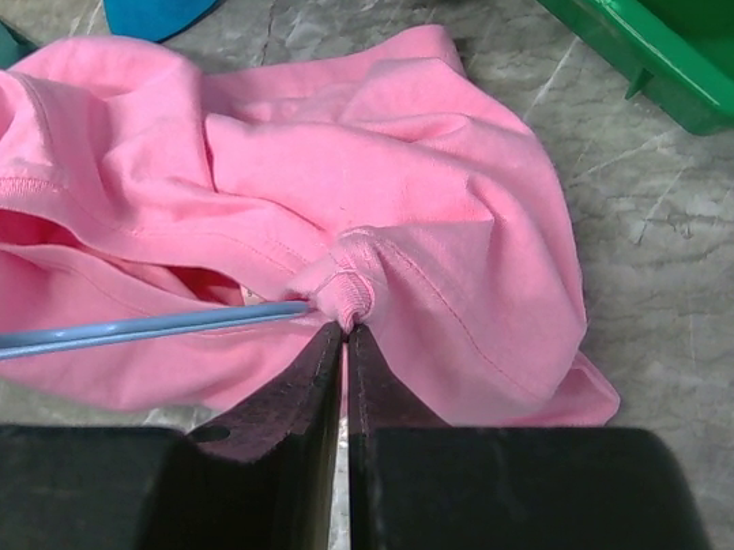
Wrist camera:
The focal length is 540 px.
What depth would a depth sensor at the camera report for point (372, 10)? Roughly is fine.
Approximately 0.30 meters.
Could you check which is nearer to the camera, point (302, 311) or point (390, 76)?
Point (302, 311).
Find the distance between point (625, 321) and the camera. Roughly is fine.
Approximately 0.25 meters.
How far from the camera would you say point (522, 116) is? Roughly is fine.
Approximately 0.27 meters.
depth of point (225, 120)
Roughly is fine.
Approximately 0.25 meters.
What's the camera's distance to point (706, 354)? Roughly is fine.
Approximately 0.24 meters.
